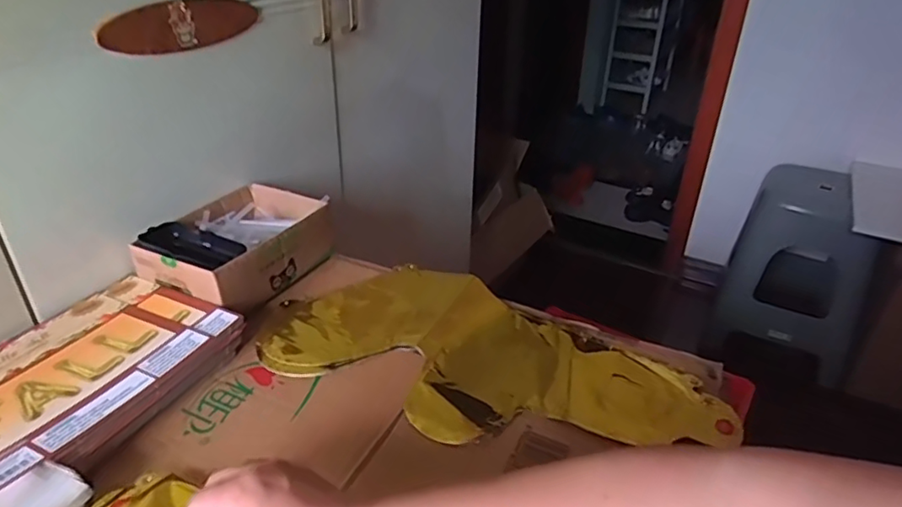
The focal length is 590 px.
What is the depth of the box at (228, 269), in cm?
68.4
